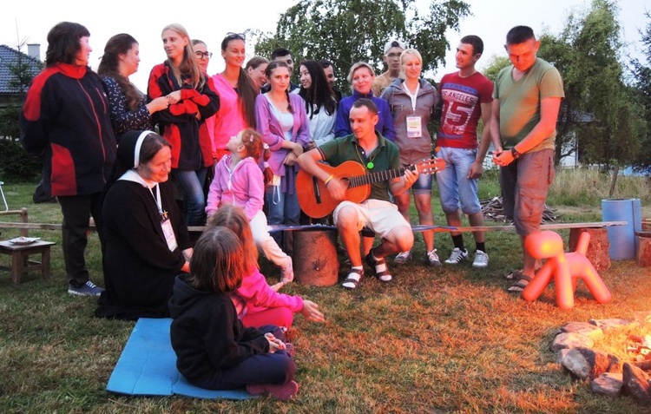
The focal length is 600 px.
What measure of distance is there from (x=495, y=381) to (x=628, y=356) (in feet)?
2.69

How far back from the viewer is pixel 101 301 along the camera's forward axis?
4.36 m

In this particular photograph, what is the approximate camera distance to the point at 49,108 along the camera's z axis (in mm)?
4559

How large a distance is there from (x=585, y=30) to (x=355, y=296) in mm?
17473

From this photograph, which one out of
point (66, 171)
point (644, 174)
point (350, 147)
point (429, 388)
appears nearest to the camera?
point (429, 388)

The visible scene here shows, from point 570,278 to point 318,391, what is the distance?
242 centimetres

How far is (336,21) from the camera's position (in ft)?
57.1

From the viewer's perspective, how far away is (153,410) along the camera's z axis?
277 cm

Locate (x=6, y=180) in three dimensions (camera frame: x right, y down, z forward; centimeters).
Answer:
(-988, -81, 1862)

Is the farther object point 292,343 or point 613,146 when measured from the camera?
point 613,146

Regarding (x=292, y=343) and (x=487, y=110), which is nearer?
(x=292, y=343)

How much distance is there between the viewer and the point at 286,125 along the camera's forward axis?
5867 mm

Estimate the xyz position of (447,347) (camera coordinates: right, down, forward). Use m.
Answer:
(0.74, 0.86, 3.66)

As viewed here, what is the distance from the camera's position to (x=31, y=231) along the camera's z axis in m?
8.27

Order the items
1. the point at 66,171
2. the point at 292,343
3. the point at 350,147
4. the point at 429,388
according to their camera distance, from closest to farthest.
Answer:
the point at 429,388
the point at 292,343
the point at 66,171
the point at 350,147

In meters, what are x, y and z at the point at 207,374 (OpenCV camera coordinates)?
(-0.58, 0.82, 2.95)

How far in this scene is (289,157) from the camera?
581 cm

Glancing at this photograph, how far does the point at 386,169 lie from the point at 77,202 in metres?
2.61

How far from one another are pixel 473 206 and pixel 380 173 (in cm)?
119

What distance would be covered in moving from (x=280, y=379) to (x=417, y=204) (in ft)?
11.7

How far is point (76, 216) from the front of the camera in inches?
187

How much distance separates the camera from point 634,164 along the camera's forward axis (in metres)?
18.0

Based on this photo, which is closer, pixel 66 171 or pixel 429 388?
pixel 429 388
